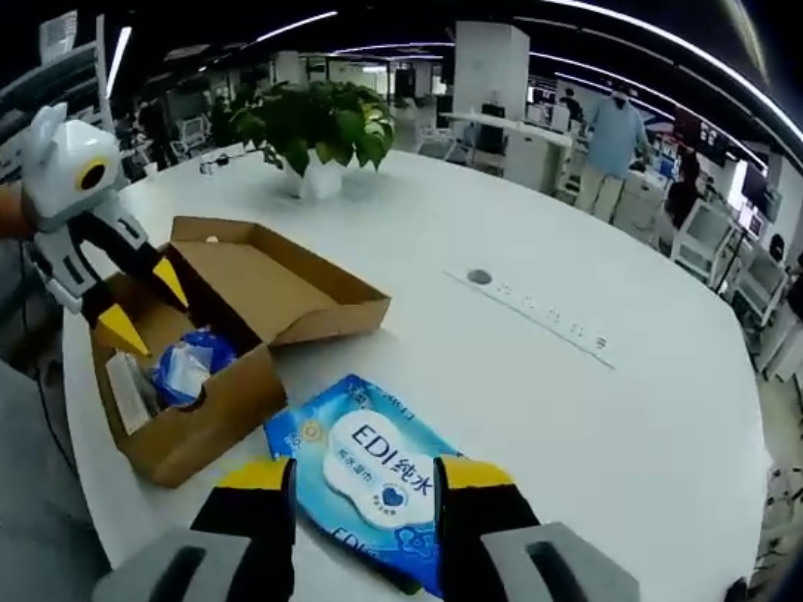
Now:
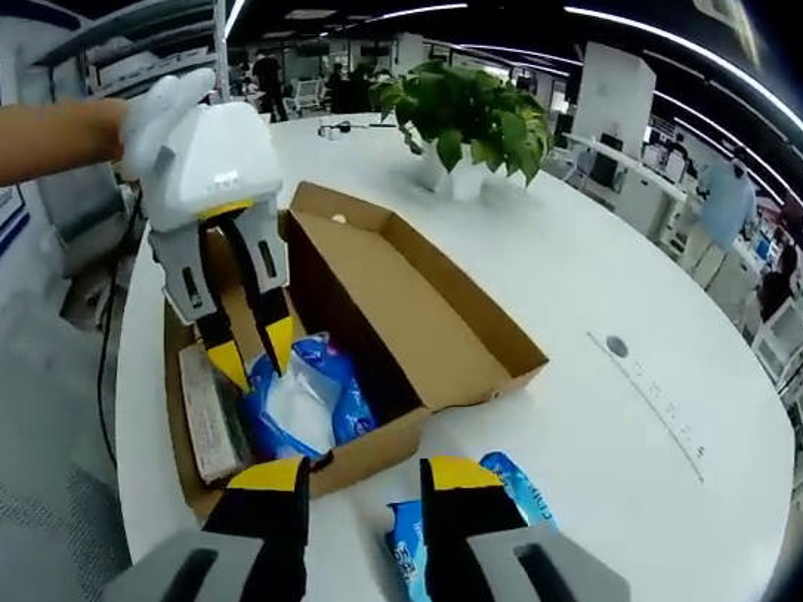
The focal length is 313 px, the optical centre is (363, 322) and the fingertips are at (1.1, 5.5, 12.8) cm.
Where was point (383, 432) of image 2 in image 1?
[239, 363]
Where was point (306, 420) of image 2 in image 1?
[197, 382]
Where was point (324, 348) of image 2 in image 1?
[206, 335]
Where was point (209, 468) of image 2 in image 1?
[132, 426]
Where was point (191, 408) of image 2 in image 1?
[118, 397]
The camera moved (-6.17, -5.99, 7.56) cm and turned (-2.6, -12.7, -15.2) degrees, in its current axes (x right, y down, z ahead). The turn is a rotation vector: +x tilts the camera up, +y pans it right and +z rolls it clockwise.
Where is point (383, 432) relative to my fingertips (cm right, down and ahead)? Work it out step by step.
Match in image 1: (239, 363)
Lens distortion: small
Without the rotation = (239, 363) rotated by (2.6, 12.7, 15.2) degrees = (309, 324)
Disparity in y = 324 - 432 = -108 px
Pixels from centre = 324 - 322 = 2 px
Depth = (focal length * move down - pixels from centre * move ahead) / disparity = (313 * (-5.99) - 2 * 7.56) / (-108) = (-1874.87 - 15.12) / (-108) = -1889.99 / (-108) = 17.5 cm
Right of the camera: about 1.2 cm
Down from the camera: about 6.5 cm
Offset = (right, down, depth) - fingertips = (1.2, 6.5, 17.5) - (1.1, 5.5, 12.8) = (0.1, 1.0, 4.7) cm
Would the fingertips close on that exact spot? no
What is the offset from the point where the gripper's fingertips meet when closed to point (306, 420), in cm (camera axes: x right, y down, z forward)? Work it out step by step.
Match in image 1: (197, 382)
Lens distortion: large, but it mostly cancels out here
Without the rotation = (197, 382) rotated by (2.6, 12.7, 15.2) degrees = (271, 330)
Disparity in y = 330 - 420 = -90 px
Pixels from centre = 330 - 322 = 8 px
Depth = (focal length * move down - pixels from centre * move ahead) / disparity = (313 * (-5.99) - 8 * 7.56) / (-90) = (-1874.87 - 60.48) / (-90) = -1935.35 / (-90) = 21.5 cm
Right of the camera: about -4.1 cm
Down from the camera: about 7.1 cm
Offset = (right, down, depth) - fingertips = (-4.1, 7.1, 21.5) - (1.1, 5.5, 12.8) = (-5.2, 1.6, 8.7) cm
Would the fingertips close on that exact spot? no
